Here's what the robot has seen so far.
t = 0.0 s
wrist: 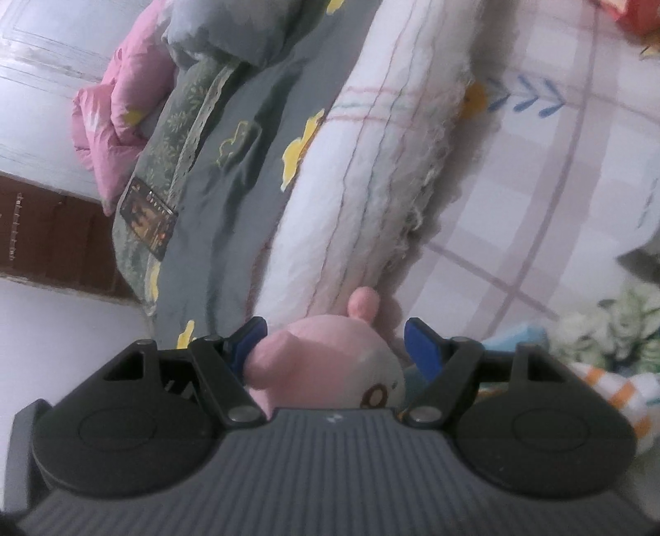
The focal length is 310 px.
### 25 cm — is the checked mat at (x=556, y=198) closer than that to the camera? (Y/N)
Y

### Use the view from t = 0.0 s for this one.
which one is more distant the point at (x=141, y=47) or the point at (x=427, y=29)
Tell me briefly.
The point at (x=141, y=47) is farther.

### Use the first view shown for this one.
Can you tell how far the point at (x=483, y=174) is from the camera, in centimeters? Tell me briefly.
Its depth is about 17.8 cm.

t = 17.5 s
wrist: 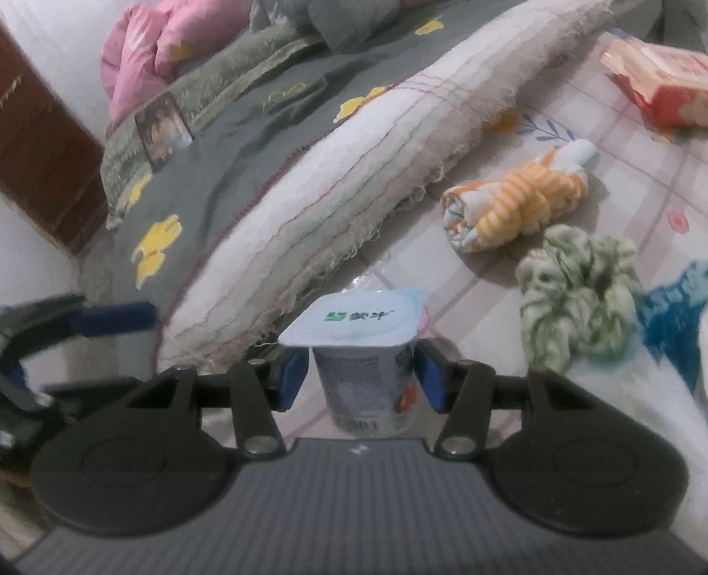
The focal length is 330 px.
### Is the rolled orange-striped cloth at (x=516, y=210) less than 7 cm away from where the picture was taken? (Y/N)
N

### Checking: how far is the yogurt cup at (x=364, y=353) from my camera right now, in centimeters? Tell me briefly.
It's 11.3 cm away.

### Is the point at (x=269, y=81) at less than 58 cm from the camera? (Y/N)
Y

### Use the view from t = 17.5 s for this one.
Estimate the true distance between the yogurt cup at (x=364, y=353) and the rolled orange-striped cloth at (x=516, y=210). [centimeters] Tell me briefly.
13.4 cm or so.

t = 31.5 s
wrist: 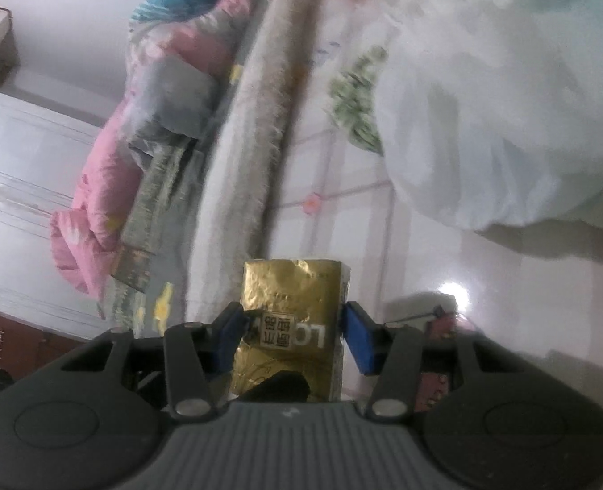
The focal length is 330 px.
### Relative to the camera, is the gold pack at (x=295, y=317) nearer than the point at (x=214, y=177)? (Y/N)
Y

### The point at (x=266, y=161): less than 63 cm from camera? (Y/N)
Y

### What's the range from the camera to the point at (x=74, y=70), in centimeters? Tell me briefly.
That's 274.2 cm.

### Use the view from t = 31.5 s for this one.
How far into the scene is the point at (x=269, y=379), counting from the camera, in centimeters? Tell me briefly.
I'd estimate 11.7 cm.

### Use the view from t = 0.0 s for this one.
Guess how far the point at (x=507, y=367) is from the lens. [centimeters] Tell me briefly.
Looks like 7.3 cm.

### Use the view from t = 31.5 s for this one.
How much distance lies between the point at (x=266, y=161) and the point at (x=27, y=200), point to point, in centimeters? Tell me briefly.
Estimated: 305.6 cm.

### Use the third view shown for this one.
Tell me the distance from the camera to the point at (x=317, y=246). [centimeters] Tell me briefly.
It's 25.6 cm away.

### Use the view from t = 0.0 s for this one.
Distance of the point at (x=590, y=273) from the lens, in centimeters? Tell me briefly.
12.8 cm, roughly.

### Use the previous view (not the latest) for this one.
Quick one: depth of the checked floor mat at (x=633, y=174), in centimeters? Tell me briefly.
I'd say 19.2 cm.

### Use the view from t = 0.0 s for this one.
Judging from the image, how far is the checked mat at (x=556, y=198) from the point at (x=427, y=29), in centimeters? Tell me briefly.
Roughly 13.3 cm.

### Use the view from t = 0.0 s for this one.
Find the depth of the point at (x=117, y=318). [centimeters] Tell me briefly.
Close to 235.6 cm.

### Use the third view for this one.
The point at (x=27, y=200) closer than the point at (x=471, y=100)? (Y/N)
N

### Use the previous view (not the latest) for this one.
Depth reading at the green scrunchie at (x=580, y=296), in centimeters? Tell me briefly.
15.2 cm.

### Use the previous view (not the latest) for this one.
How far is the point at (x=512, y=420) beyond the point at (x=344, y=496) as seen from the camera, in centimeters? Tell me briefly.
Something like 10.5 cm.

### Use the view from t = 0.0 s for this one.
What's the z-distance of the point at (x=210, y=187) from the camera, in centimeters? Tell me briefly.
About 36.5 cm.

